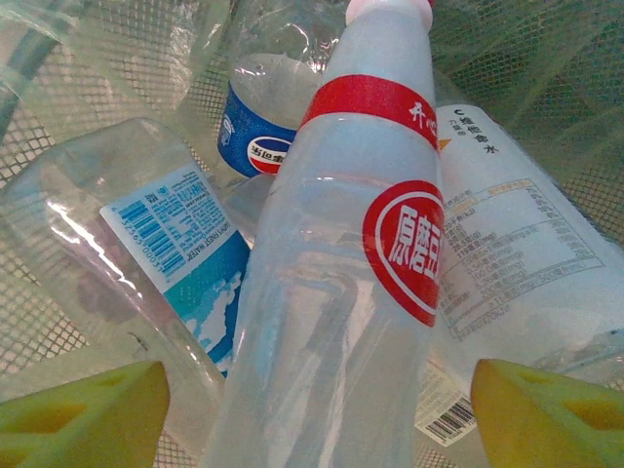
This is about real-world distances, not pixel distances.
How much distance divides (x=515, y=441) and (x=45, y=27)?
17.6 cm

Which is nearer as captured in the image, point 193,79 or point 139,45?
point 139,45

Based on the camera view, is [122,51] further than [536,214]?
Yes

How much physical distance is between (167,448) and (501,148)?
166 mm

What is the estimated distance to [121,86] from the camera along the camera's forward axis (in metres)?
0.15

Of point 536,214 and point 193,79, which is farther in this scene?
point 193,79

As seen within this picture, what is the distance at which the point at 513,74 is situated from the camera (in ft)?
0.67

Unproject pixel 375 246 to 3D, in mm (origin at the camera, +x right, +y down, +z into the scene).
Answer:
(14, 2, 84)

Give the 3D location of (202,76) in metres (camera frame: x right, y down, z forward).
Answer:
(-0.054, -0.079, 0.185)

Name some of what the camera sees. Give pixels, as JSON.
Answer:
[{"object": "clear red-labelled plastic bottle", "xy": [341, 273]}]

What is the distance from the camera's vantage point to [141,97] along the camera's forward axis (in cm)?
16.1

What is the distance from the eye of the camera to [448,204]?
12.5cm

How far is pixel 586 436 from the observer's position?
0.06 m

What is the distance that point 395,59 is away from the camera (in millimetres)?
105

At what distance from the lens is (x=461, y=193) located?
0.409ft

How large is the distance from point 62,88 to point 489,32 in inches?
7.73

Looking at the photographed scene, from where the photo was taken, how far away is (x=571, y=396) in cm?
7.1

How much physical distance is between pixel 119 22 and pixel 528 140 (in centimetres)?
21.6
